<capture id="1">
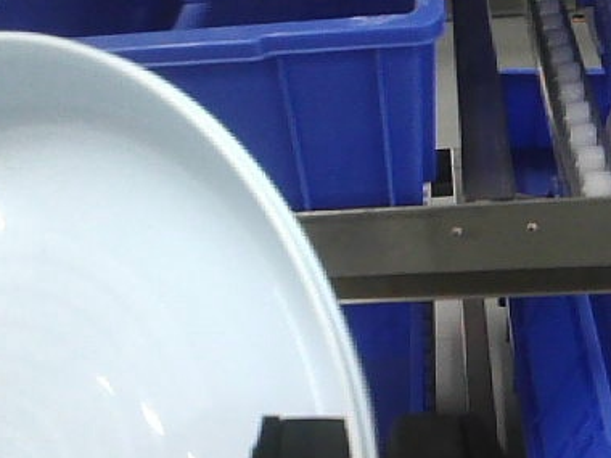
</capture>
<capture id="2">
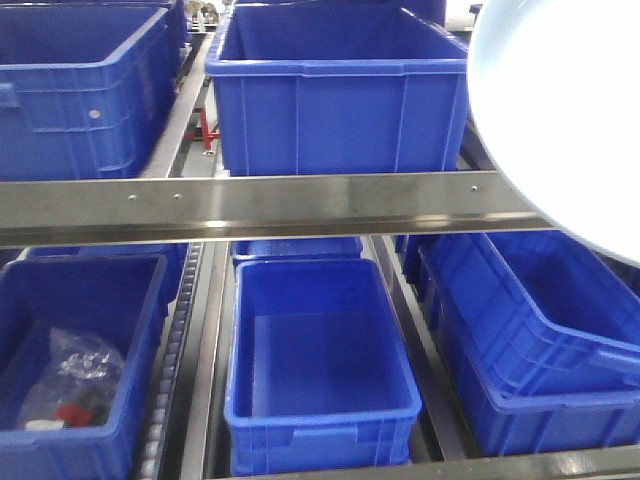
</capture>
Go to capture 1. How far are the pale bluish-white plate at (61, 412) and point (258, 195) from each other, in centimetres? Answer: Around 6.0 centimetres, point to point.
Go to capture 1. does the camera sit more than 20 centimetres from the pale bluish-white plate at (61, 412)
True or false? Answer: false
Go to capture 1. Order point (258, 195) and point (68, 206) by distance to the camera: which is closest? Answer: The nearer one is point (258, 195).
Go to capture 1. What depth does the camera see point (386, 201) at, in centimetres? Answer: Somewhere near 61.7 centimetres.
